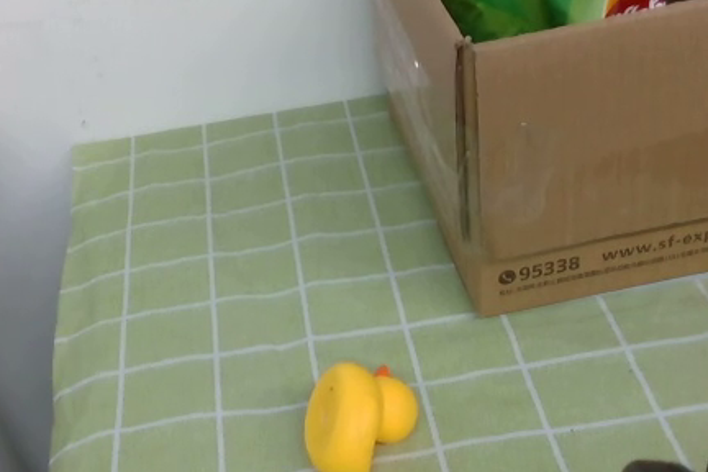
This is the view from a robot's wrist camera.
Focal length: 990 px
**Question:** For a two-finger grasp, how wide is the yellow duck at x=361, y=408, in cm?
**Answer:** 5.1 cm

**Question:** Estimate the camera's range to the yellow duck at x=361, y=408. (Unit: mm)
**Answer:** 432 mm

